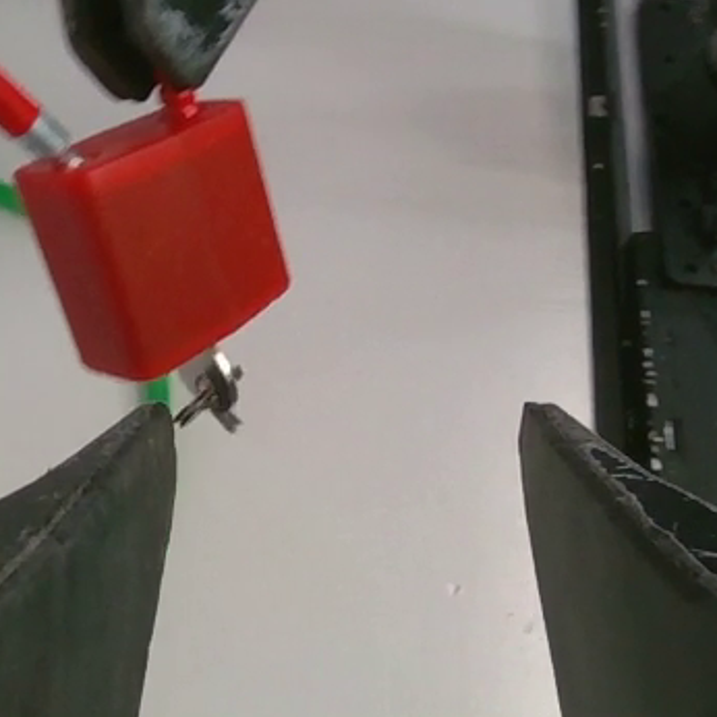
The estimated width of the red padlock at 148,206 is 0.03 m.
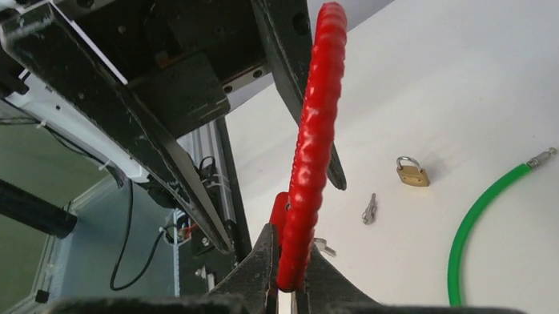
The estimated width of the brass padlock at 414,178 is 0.04 m.
